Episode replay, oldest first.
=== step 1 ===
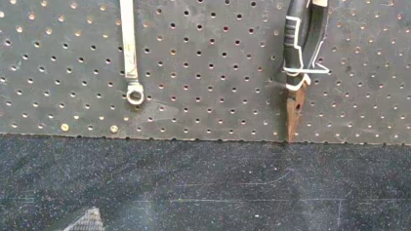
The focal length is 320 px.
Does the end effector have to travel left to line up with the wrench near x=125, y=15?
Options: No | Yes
Yes
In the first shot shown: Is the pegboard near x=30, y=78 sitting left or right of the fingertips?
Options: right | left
left
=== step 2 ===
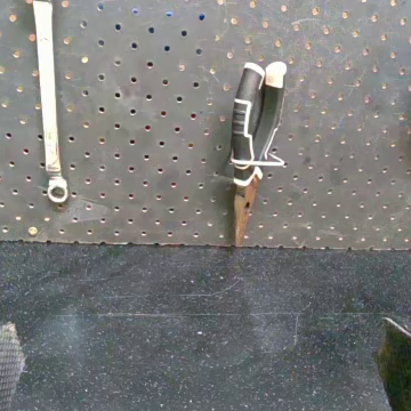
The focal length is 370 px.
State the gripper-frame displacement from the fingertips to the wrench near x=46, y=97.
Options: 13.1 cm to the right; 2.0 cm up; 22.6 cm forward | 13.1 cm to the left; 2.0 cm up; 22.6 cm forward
13.1 cm to the left; 2.0 cm up; 22.6 cm forward
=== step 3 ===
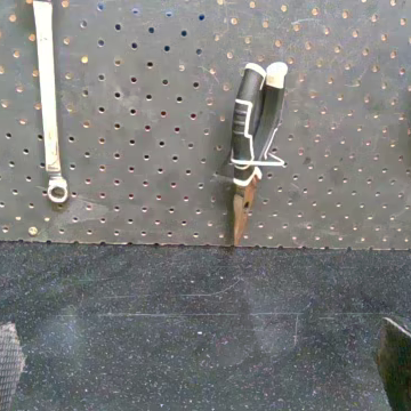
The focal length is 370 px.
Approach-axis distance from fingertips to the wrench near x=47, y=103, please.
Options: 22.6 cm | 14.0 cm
22.6 cm
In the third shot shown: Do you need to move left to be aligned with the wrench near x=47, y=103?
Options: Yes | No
Yes
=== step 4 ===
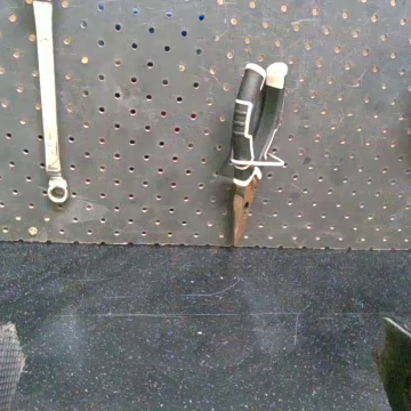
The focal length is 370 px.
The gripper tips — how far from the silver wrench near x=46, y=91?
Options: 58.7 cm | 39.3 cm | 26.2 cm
26.2 cm
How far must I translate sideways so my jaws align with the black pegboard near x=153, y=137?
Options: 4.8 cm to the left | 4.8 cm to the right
4.8 cm to the left
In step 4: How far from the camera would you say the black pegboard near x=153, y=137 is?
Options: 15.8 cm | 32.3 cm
32.3 cm
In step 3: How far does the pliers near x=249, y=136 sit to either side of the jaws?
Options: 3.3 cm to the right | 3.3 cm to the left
3.3 cm to the right
